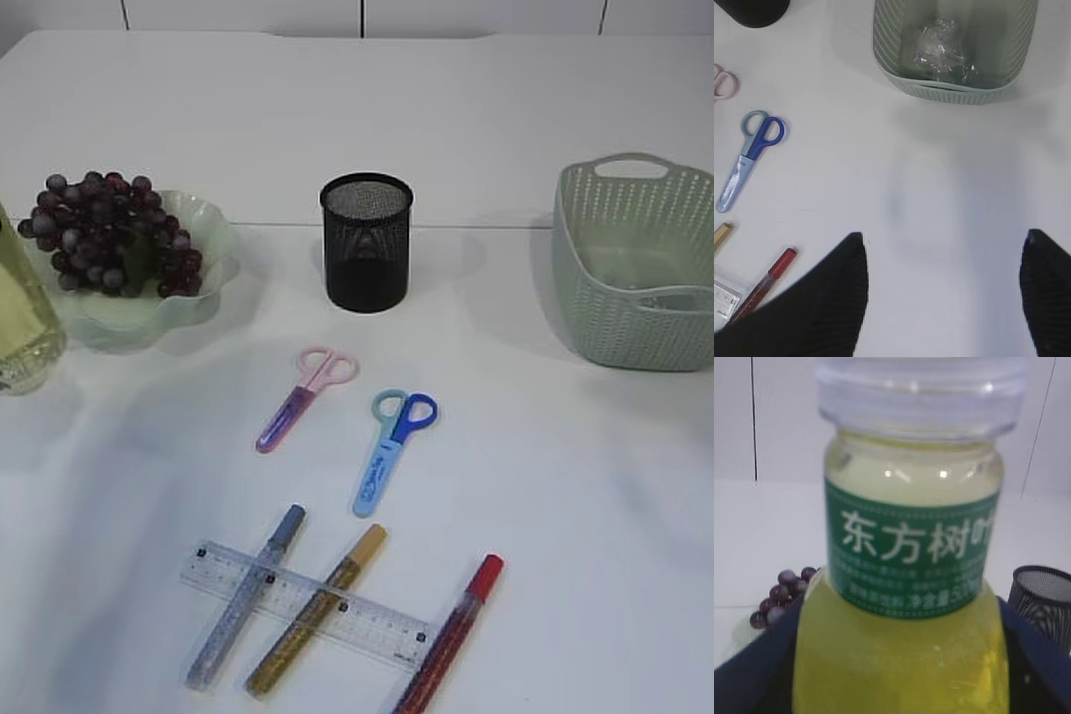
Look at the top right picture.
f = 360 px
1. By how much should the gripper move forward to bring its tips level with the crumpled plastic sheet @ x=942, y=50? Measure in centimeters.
32.2
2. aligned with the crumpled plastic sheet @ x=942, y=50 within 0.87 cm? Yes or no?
No
